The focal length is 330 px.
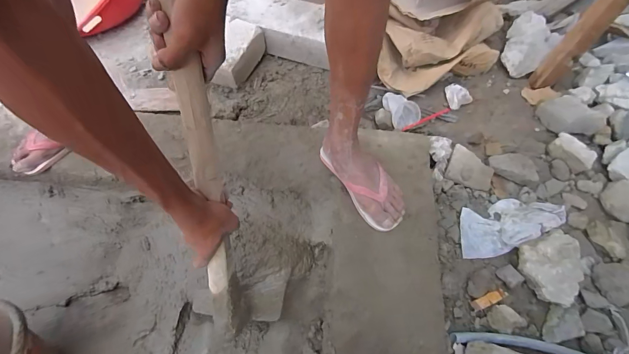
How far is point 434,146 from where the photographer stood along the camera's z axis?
800mm

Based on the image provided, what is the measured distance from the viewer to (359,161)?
654 mm

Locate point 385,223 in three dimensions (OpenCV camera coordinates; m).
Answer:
(0.138, 0.091, 0.638)

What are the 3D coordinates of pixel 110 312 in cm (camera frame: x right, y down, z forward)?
(-42.0, 27.8, 66.8)

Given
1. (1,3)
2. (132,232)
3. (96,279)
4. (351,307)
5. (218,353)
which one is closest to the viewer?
(1,3)

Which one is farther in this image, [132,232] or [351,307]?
[132,232]

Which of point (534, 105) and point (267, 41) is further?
point (267, 41)

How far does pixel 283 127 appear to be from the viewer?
82.3 centimetres

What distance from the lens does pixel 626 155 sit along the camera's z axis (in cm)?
73.7

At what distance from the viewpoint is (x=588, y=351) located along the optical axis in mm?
568

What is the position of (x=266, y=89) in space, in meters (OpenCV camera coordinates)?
(-0.146, -0.267, 0.996)

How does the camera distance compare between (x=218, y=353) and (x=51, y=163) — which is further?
(x=51, y=163)

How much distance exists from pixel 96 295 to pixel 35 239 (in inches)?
8.77

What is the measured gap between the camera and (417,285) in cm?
58.8

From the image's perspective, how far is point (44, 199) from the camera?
2.605 ft

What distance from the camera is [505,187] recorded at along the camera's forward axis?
30.25 inches

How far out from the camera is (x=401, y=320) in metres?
0.554

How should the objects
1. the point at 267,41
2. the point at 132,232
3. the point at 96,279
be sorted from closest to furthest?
the point at 96,279 → the point at 132,232 → the point at 267,41

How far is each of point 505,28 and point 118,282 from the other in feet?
4.492

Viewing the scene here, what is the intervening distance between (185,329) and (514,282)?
65.0 cm

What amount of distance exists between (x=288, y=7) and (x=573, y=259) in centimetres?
102.8

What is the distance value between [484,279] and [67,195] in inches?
38.03

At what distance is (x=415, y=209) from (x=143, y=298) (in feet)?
1.885
